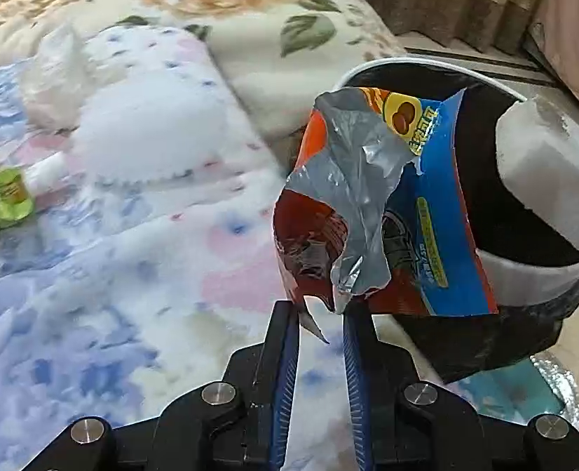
Prompt: Distance of the bed seen at (57,289) from the lens, in cm? Number only.
Response: 18

Prompt: Let me know the depth of the spot at (61,135). Use cm. Number only.
Response: 26

Prompt: Depth comparison between the spot at (188,166) and the spot at (319,289): which is farther?
Response: spot at (188,166)

Prompt: Which has the larger distance to the camera, the spot at (546,421) or the spot at (284,327)?
Response: spot at (284,327)

Prompt: What distance is the spot at (556,62) from the camera at, in cm? Number only.
Response: 144

Prompt: Quick one: depth of the spot at (44,140), in cm? Number only.
Response: 25

Prompt: Measure the bed seen at (57,289) to the spot at (61,135), straight line. Use cm. Number only.
Response: 13

